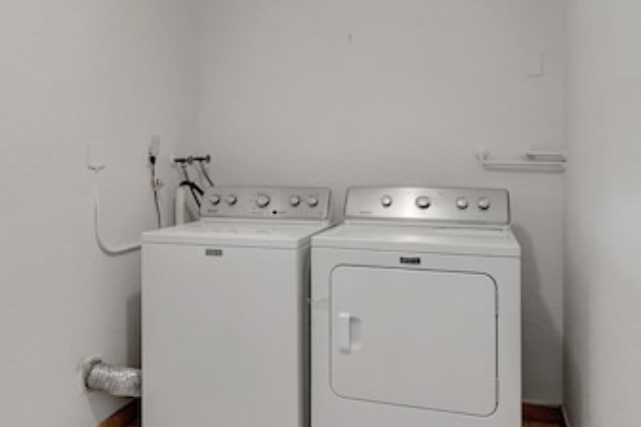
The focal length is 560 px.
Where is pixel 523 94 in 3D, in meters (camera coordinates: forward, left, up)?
(2.67, -0.95, 0.57)

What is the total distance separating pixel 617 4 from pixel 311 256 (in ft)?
4.08

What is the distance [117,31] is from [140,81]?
0.26 meters

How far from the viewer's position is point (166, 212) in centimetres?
284

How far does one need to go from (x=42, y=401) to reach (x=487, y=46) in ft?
8.03

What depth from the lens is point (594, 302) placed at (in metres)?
1.88

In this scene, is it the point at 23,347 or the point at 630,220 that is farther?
the point at 23,347

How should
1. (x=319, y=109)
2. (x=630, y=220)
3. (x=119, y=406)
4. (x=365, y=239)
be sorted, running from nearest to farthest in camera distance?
(x=630, y=220) → (x=365, y=239) → (x=119, y=406) → (x=319, y=109)

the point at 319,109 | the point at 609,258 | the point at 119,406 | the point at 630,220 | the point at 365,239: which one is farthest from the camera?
the point at 319,109

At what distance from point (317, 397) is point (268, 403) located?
7.6 inches

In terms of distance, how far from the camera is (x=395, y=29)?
9.18 ft

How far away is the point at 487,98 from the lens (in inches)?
107

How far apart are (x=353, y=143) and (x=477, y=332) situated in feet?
4.15

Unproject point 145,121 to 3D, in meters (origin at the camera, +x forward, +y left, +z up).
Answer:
(2.61, 0.84, 0.45)

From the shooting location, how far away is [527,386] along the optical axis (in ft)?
9.03

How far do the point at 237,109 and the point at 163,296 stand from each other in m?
1.23

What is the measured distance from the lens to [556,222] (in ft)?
8.77

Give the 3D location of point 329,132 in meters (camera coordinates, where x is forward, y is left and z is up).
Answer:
(2.92, -0.04, 0.43)

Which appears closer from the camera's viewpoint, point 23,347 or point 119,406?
point 23,347

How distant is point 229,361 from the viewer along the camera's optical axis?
2188 mm

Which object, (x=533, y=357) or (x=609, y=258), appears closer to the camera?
(x=609, y=258)

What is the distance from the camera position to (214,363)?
220 cm

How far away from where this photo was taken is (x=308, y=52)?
115 inches
